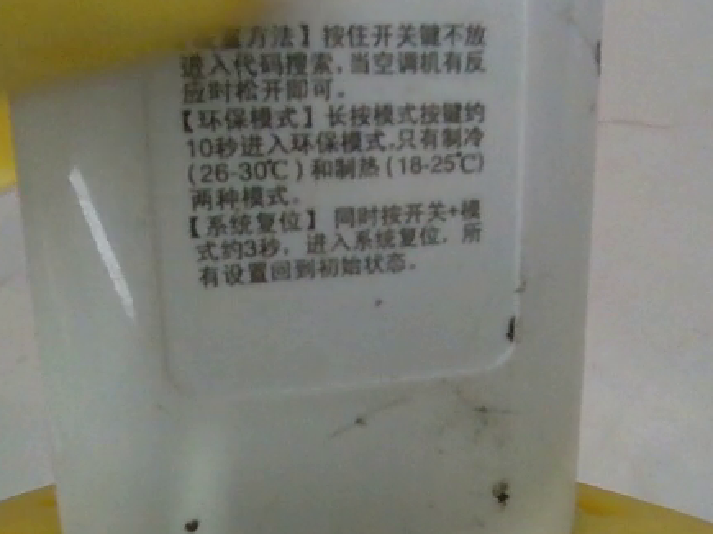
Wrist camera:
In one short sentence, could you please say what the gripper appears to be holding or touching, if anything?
The gripper appears to be holding a white remote control.
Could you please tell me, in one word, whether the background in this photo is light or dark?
Light
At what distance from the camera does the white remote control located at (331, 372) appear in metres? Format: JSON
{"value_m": 0.057}
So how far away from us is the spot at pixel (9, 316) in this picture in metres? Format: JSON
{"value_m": 0.431}
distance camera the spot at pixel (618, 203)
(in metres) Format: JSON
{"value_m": 0.331}
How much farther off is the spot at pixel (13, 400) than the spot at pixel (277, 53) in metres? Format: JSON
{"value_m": 0.350}
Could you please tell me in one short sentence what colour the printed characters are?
The printed characters are black.
